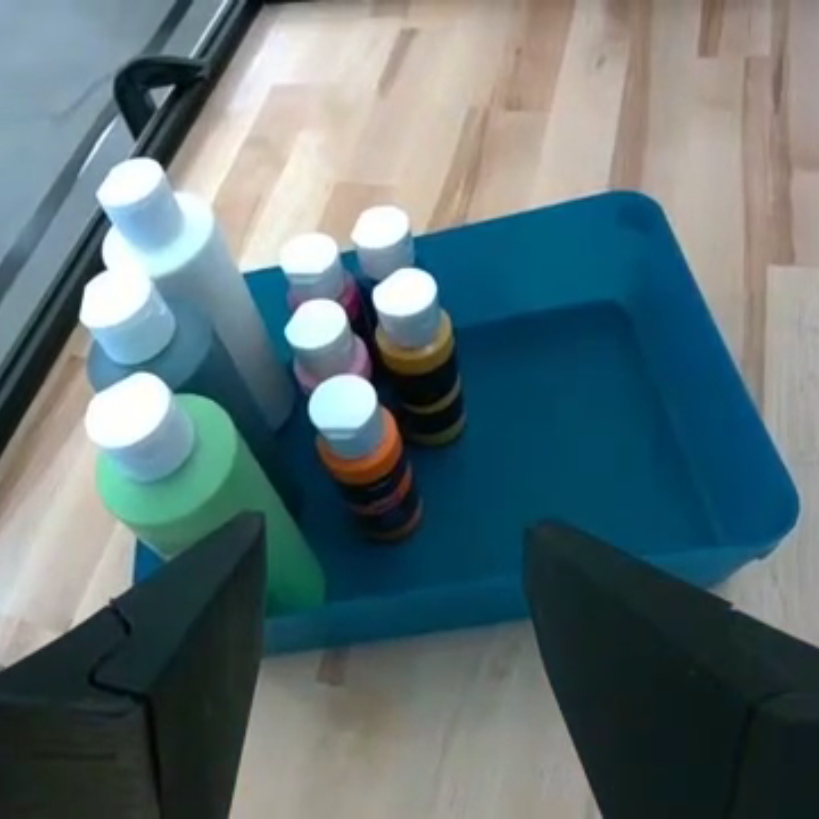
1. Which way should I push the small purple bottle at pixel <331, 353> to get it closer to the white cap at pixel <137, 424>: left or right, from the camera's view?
left
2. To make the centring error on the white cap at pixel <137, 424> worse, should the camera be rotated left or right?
right
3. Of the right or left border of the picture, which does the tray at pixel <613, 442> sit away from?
left
